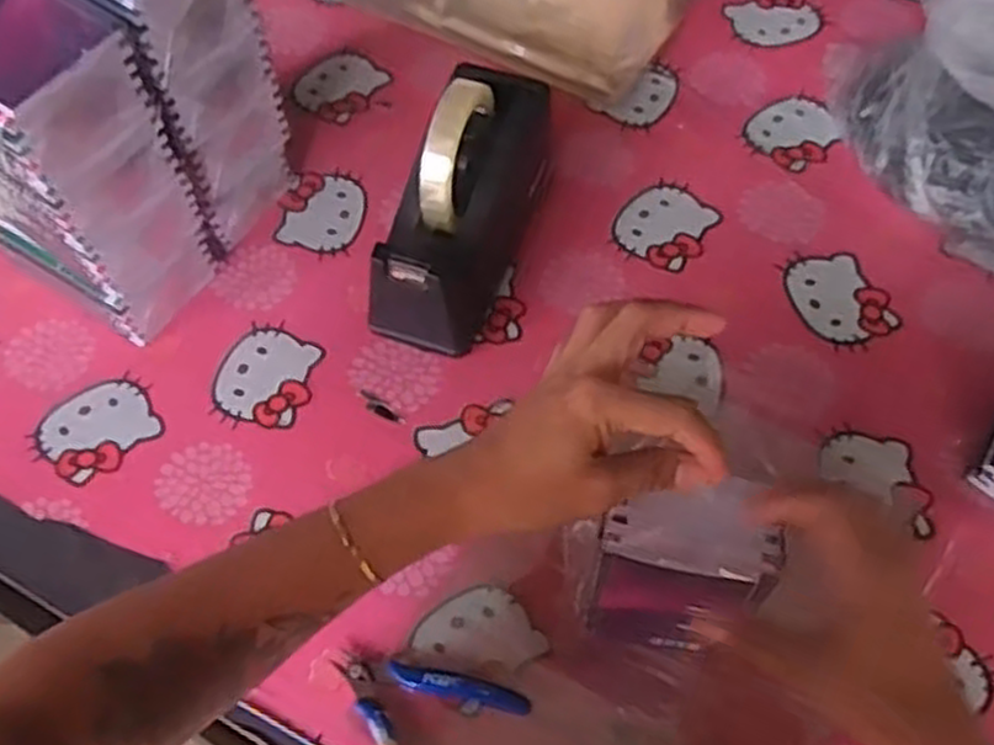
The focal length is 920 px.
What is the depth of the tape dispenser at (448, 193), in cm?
66.7
